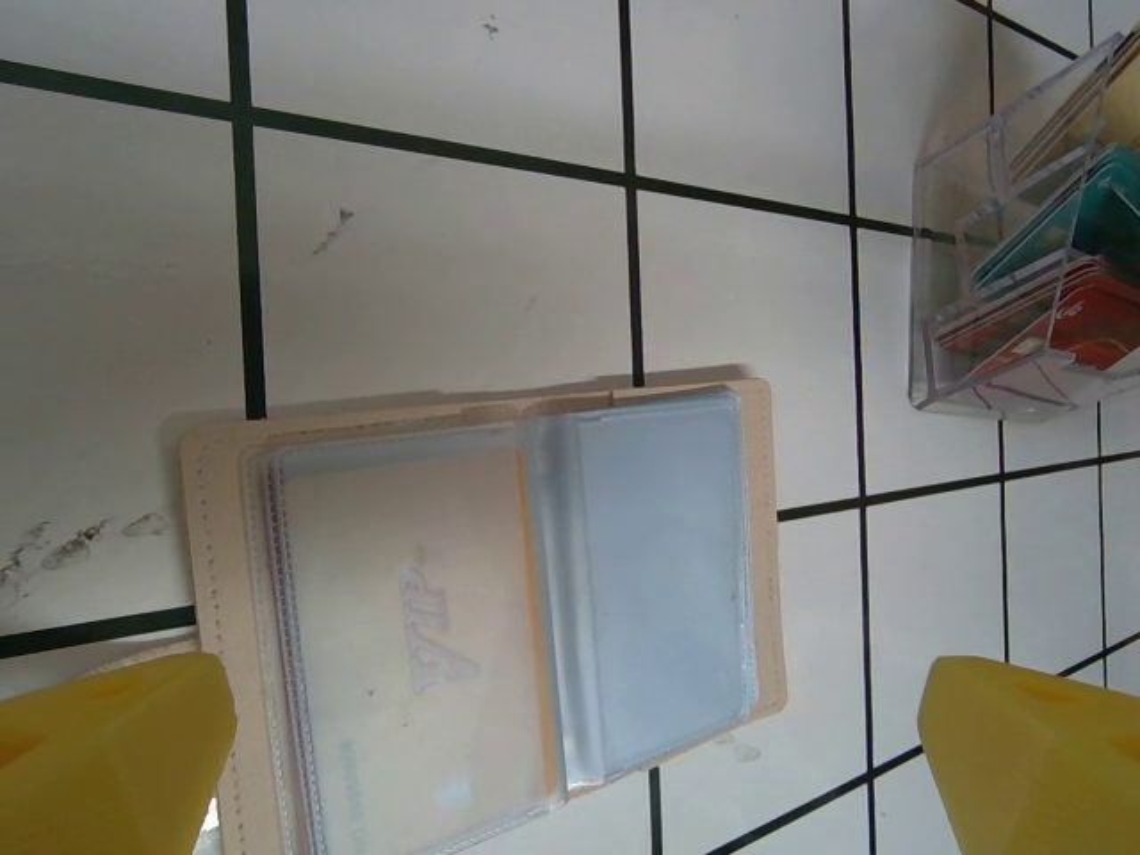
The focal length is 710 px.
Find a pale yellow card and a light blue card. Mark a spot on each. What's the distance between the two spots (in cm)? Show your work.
Pale yellow card: pixel (401, 624), depth ≈ 15.4 cm
Light blue card: pixel (659, 570), depth ≈ 19.1 cm
Difference across the image ≈ 6.1 cm
Depth difference = 19.1 − 15.4 = 3.7 cm
Distance = √(difference across the image² + depth difference²) = √(6.1² + 3.7²) = 7.1 cm
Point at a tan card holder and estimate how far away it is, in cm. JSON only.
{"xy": [223, 535], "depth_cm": 13.8}
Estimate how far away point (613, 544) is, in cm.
18.2
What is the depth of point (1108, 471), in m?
0.362
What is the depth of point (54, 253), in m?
0.125
